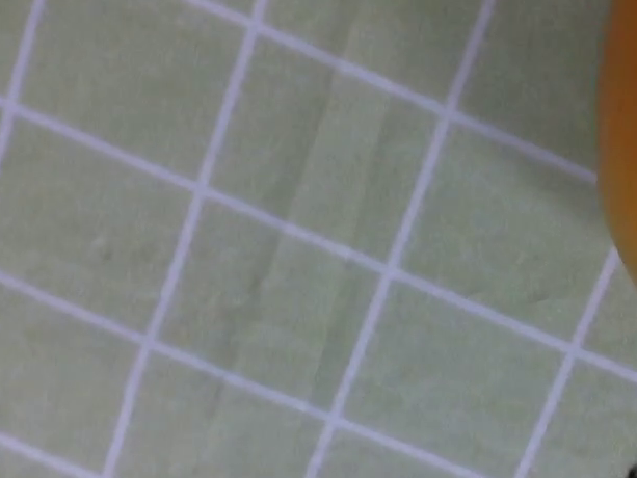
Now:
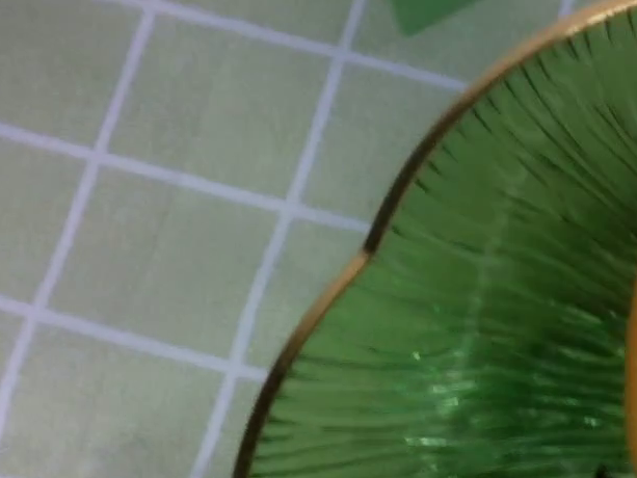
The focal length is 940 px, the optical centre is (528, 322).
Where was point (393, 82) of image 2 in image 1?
out of view
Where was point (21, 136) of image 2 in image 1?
out of view
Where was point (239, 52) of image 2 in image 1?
out of view
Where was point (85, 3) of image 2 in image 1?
out of view
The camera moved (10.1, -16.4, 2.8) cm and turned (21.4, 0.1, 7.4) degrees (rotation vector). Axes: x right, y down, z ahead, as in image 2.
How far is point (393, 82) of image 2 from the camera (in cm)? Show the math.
Match in image 1: out of view, so can't triangulate
Depth by eye ≈ 21.7 cm
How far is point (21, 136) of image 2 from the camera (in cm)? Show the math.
Match in image 1: out of view, so can't triangulate
Depth by eye ≈ 22.8 cm
